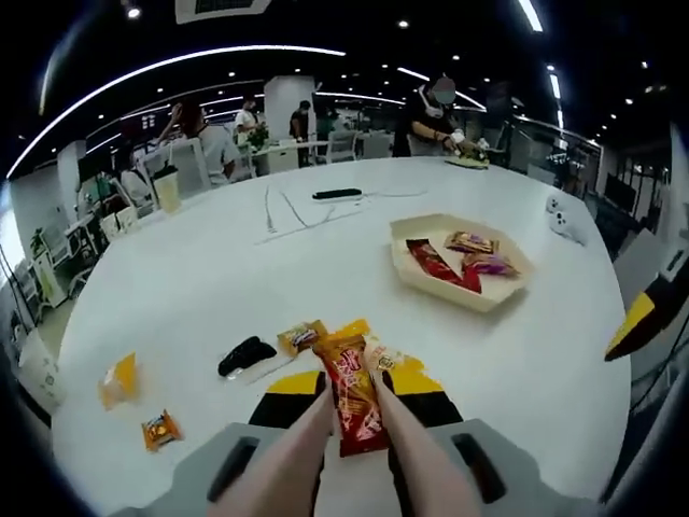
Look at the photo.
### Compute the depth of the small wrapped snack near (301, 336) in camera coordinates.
~189 millimetres

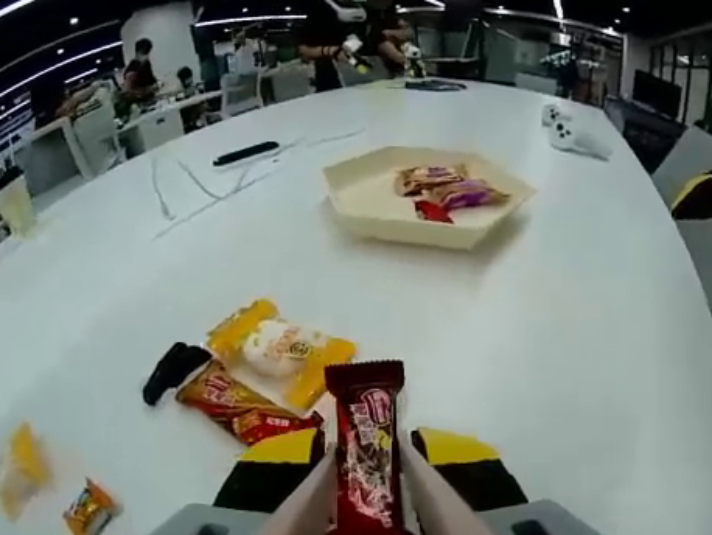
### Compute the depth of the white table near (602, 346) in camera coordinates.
~170 millimetres

